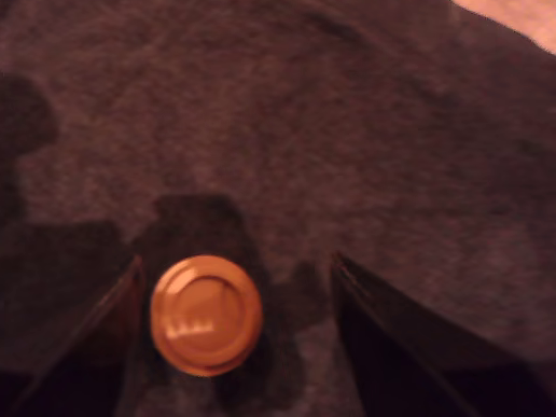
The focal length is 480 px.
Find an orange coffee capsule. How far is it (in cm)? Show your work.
Pixel: (207, 317)
Edge pixels: (206, 255), (206, 375)
Size in pixels = 375 − 255 = 120 px
Actual size ≈ 3.1 cm
Distance = focal length × actual size / size in pixels = 480 × 3.1 / 120 = 12.4 cm
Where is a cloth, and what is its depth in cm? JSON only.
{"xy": [164, 80], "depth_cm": 19.6}
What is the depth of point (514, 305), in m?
0.179
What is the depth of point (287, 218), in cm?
17.9
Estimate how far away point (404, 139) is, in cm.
20.4
